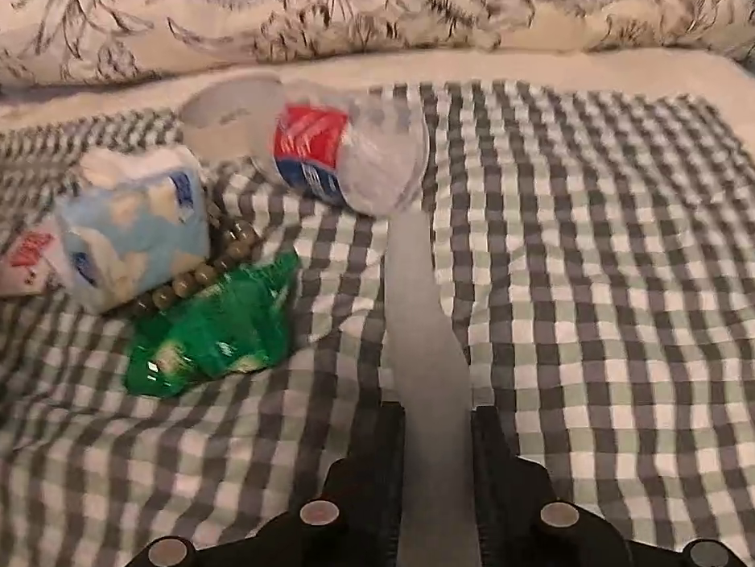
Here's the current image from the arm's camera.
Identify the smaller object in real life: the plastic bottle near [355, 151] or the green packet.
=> the green packet
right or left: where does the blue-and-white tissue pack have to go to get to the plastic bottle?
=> right
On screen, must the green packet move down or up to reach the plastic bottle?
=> up
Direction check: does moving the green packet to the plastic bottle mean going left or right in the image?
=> right
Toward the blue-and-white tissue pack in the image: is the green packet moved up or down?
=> up
